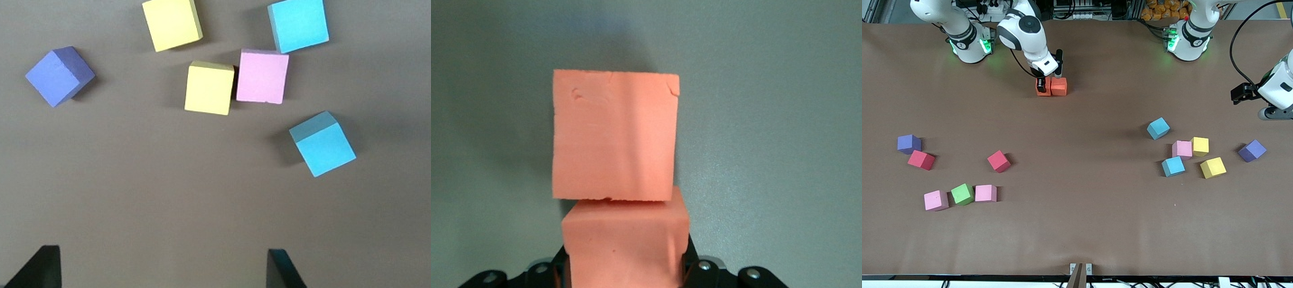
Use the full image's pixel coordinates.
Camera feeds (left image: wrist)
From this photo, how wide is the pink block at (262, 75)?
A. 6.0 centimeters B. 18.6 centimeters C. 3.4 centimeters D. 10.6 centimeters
A. 6.0 centimeters
